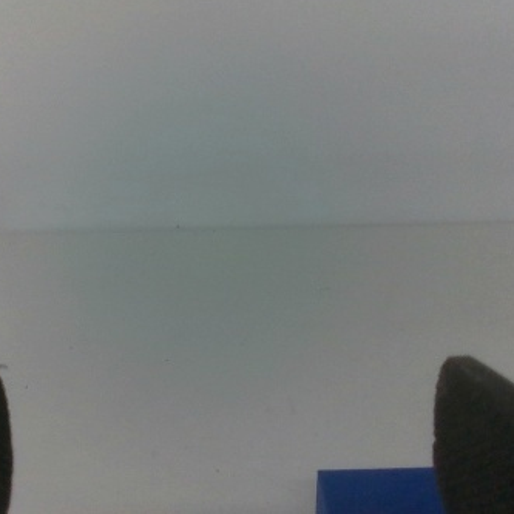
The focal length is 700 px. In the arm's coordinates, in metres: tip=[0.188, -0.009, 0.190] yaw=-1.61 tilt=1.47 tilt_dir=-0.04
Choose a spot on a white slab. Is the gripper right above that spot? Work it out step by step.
White slab: at (224, 357)
Where the gripper would land: below the picture
Error right in the picture ≈ 0.017 m
Error up in the picture ≈ 0.292 m
Picture right, in the arm's axes = (cos(yaw), sin(yaw)) = (cos(-1.61), sin(-1.61)) = (-0.039, -0.999)
Picture up, in the arm's axes = (-sin(yaw), cos(yaw)) = (0.999, -0.039)
Move = error right * picture right + error up * picture up = 0.017 * (-0.039, -0.999) + 0.292 * (0.999, -0.039) = (0.291, -0.028) m
Target = tip + move = (0.188, -0.009) + (0.291, -0.028) = (0.479, -0.037) m
Length of the move = sqrt(0.291^2 + (-0.028)^2) = 0.292 m
Lined up (within 0.02 m)? 0.292 >= 0.02, so no
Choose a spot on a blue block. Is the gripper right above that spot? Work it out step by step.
Blue block: at (355, 491)
Where the gripper would land: below the picture
Error right in the picture ≈ 0.065 m
Error up in the picture ≈ 0.125 m
Picture right, in the arm's axes = (cos(yaw), sin(yaw)) = (cos(-1.61), sin(-1.61)) = (-0.039, -0.999)
Picture up, in the arm's axes = (-sin(yaw), cos(yaw)) = (0.999, -0.039)
Move = error right * picture right + error up * picture up = 0.065 * (-0.039, -0.999) + 0.125 * (0.999, -0.039) = (0.122, -0.070) m
Target = tip + move = (0.188, -0.009) + (0.122, -0.070) = (0.310, -0.079) m
Length of the move = sqrt(0.122^2 + (-0.070)^2) = 0.141 m
Lined up (within 0.02 m)? 0.141 >= 0.02, so no
